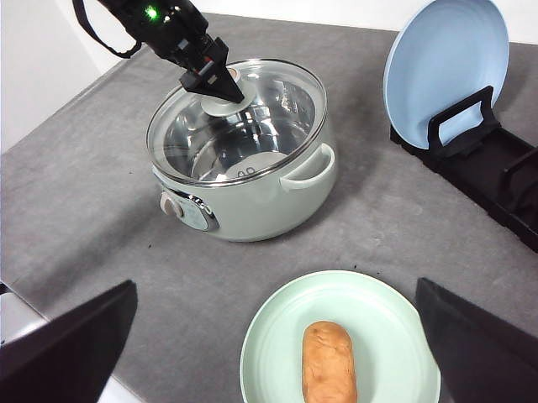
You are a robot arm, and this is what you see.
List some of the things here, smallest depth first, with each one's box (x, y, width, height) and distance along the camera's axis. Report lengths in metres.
1. brown bread roll: [303, 322, 55, 81], 0.352 m
2. light green plate: [240, 271, 200, 132], 0.391 m
3. black dish rack: [390, 86, 148, 167], 0.510 m
4. light blue plate: [383, 0, 126, 149], 0.517 m

